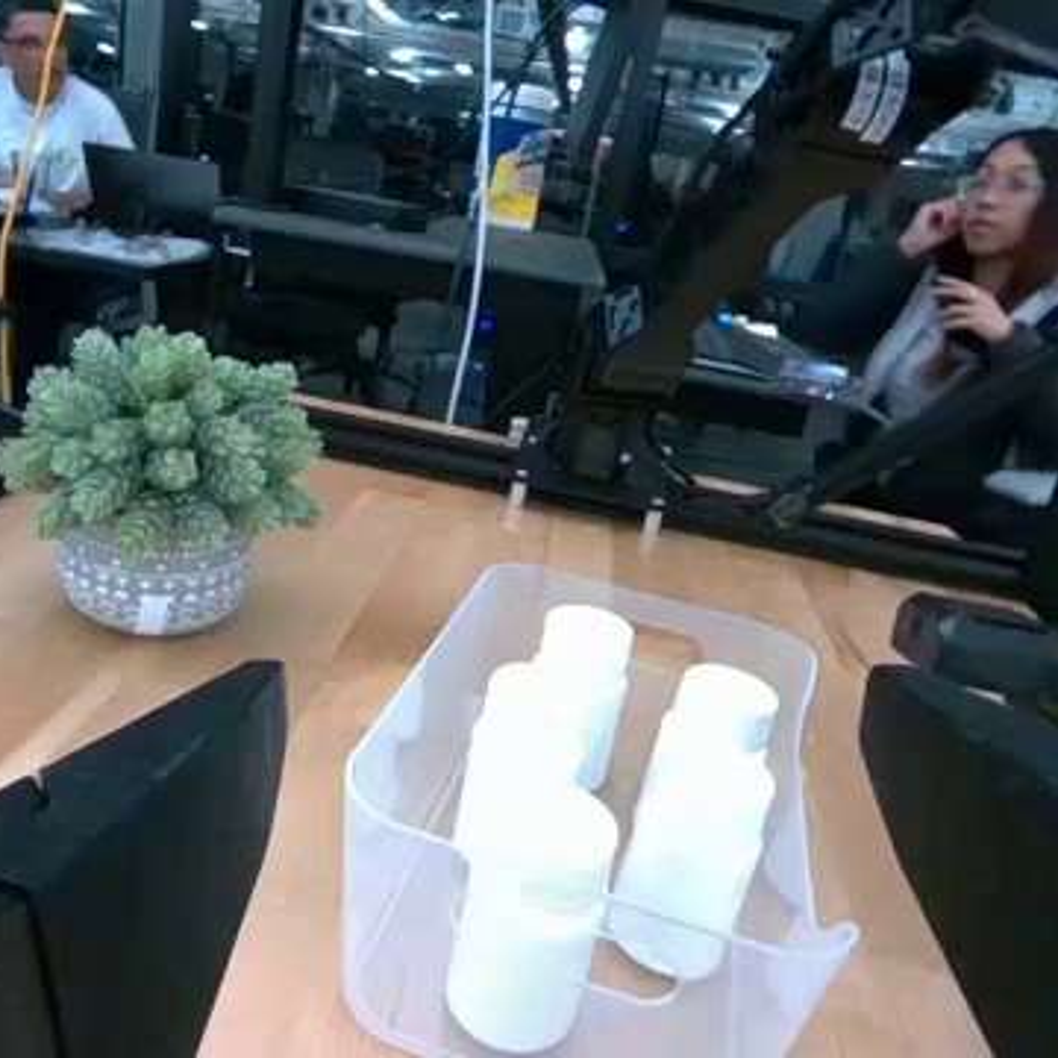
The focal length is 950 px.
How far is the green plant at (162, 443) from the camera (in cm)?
43.3
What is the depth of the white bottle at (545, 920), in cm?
24.6
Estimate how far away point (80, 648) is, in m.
0.45
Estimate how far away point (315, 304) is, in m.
1.27
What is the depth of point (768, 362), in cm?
121.8
